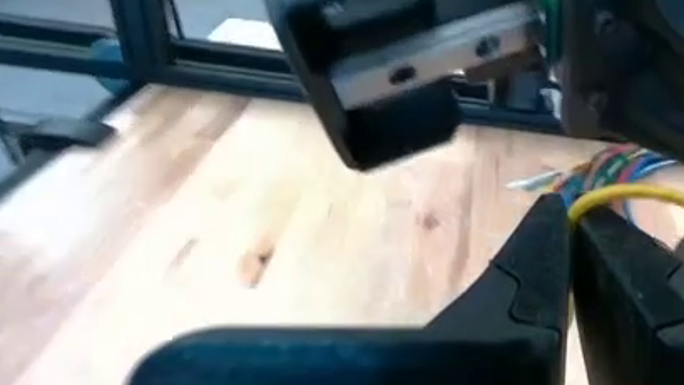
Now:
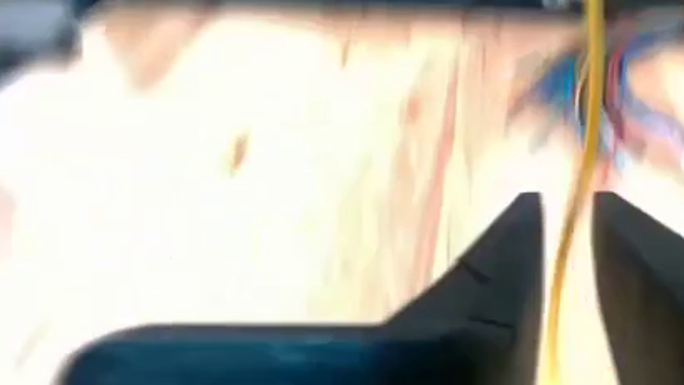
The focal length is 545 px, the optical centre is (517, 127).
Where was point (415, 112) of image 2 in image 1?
[430, 227]
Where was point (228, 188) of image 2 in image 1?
[250, 297]
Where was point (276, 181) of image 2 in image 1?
[297, 293]
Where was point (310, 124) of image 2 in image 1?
[330, 233]
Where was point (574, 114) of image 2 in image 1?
hidden
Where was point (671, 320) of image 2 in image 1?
on the gripper
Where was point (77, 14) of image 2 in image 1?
[112, 100]
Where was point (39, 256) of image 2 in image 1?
[62, 363]
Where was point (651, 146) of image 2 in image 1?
hidden
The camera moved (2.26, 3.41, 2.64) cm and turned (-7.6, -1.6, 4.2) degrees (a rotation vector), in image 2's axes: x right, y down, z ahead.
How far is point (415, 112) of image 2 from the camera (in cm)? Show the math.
Match in image 1: (430, 227)
Lens distortion: small
Without the rotation = (430, 227) rotated by (7.6, 1.6, -4.2) degrees = (452, 159)
Parallax in y = 159 - 112 = 47 px
Pixels from centre = 159 - 127 = 32 px
Depth = (focal length * move down - pixels from centre * move ahead) / parallax = (545 * 3.41 - 32 * 2.64) / 47 = (1858.45 - 84.48) / 47 = 1773.97 / 47 = 37.7 cm
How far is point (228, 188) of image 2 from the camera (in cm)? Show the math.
Match in image 1: (250, 297)
Lens distortion: small
Without the rotation = (250, 297) rotated by (7.6, 1.6, -4.2) degrees = (287, 236)
Parallax in x = 287 - 228 = 59 px
Pixels from centre = 287 - 517 = -230 px
Depth = (focal length * move right - pixels from centre * move ahead) / parallax = (545 * 2.26 - (-230) * 2.64) / 59 = (1231.7 - (-607.2)) / 59 = 1838.9 / 59 = 31.2 cm
